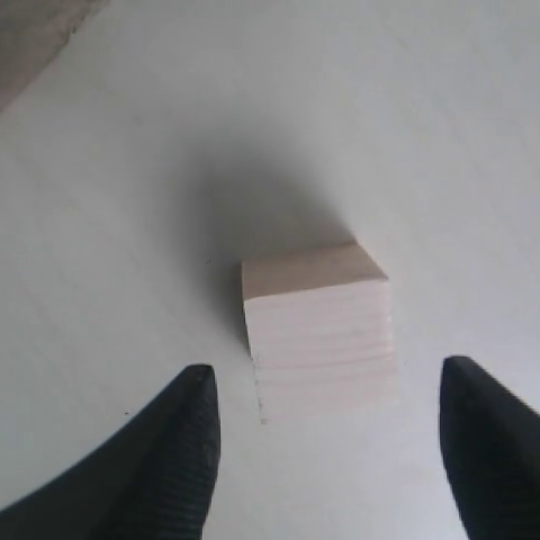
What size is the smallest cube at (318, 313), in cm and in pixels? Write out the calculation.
Real size ≈ 5.0 cm
Opposite edges: (310, 251), (333, 410)
Size in pixels = sqrt((333 - 310)^2 + (410 - 251)^2) = 161 px
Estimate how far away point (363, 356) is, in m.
0.15
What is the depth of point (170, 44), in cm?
16.2
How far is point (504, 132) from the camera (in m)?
0.18
